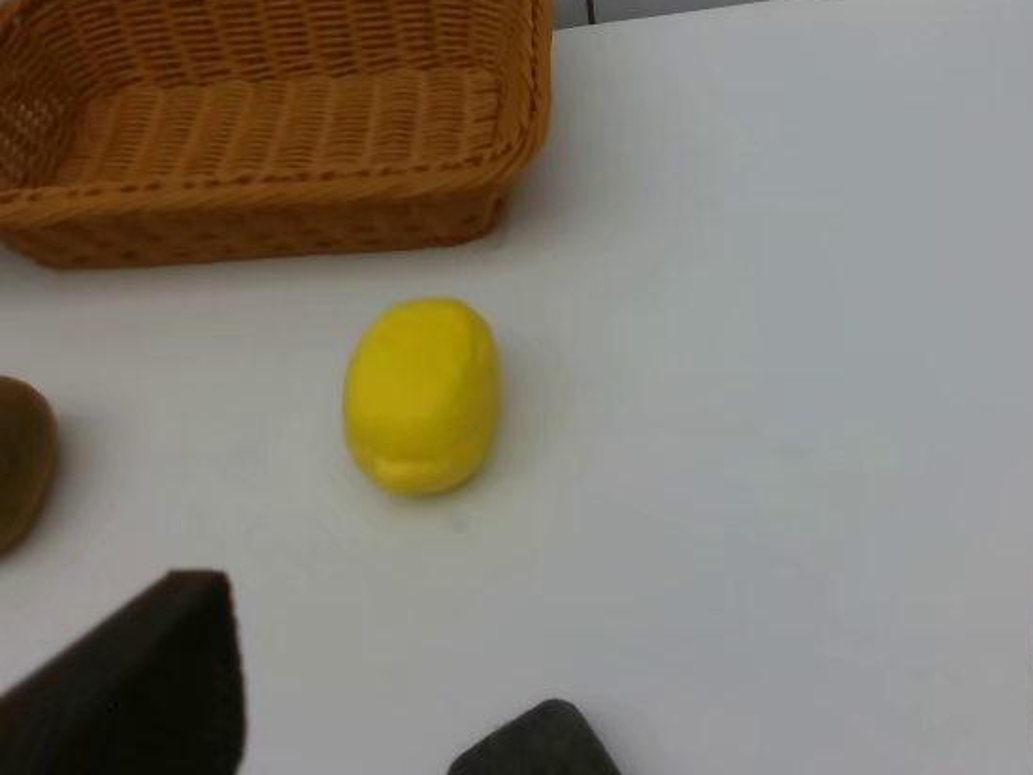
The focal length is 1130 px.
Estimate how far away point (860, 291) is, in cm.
51.4
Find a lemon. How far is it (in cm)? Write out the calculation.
Position in the image: (421, 395)
Endpoints: (422, 298), (422, 494)
Apparent size = 494 − 298 = 196 px
True size ≈ 7.9 cm
Distance = focal length × true size / apparent size = 1130 × 7.9 / 196 = 45.5 cm
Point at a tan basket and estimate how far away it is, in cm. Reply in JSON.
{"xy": [264, 95], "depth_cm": 65.2}
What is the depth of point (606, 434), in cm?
47.1
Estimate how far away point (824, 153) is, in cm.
58.1
